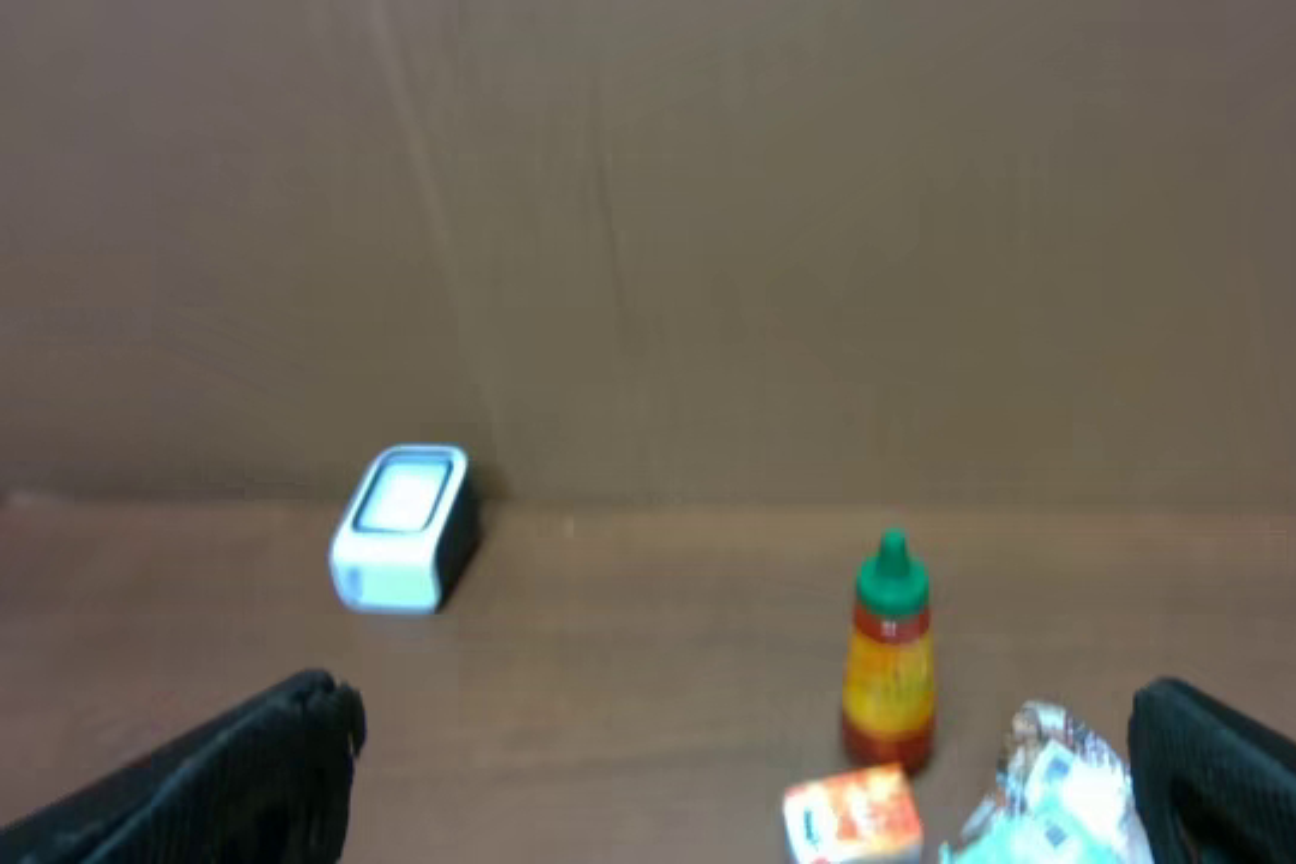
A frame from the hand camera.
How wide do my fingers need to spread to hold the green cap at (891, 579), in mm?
35 millimeters

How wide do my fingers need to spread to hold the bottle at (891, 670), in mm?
46 millimeters

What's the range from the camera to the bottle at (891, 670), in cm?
44.4 centimeters

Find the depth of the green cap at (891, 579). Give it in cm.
42.4 centimeters

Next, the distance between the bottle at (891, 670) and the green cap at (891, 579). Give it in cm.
5.9 centimeters

